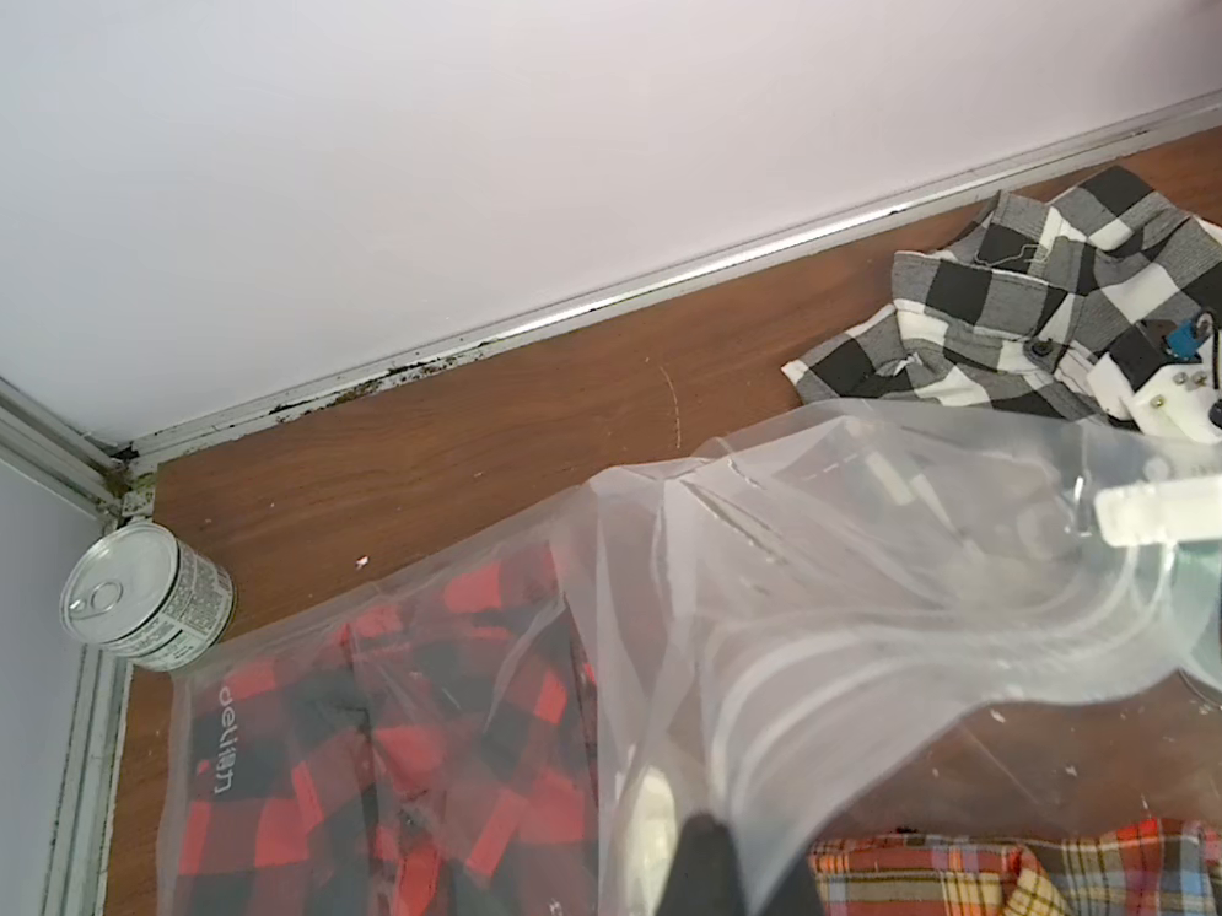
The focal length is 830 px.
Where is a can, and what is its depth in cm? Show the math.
Location: (147, 594)
Endpoints: (82, 556), (212, 646)
Size in the image = sqrt((212 - 82)**2 + (646 - 556)**2) = 158 px
True size ~ 9.6 cm
Distance from the camera = focal length * true size / size in the image = 830 * 9.6 / 158 = 50.4 cm
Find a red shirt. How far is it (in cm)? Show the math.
Location: (366, 787)
Endpoints: (168, 779), (595, 779)
Size in the image = 595 - 168 = 427 px
True size ~ 26.2 cm
Distance from the camera = focal length * true size / size in the image = 830 * 26.2 / 427 = 50.9 cm
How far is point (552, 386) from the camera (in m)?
0.628
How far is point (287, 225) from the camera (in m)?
0.556
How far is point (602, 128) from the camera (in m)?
0.568
